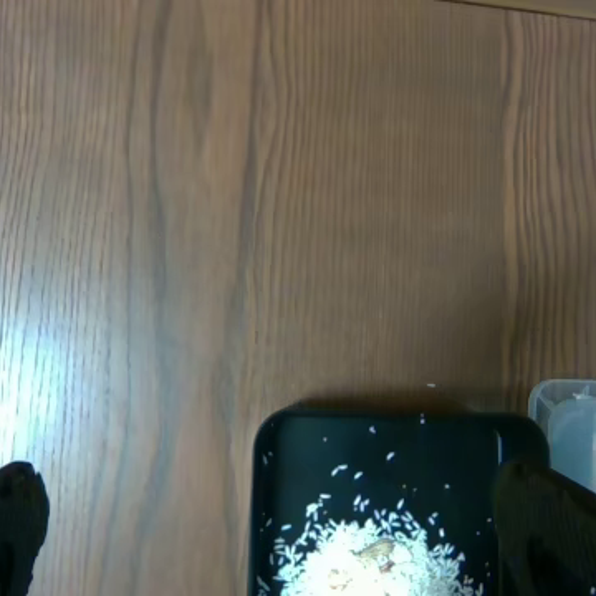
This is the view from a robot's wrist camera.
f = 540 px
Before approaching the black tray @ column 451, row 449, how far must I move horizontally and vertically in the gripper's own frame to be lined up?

Right: 0.128 m, down: 0.183 m

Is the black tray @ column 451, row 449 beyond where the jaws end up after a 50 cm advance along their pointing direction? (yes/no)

No

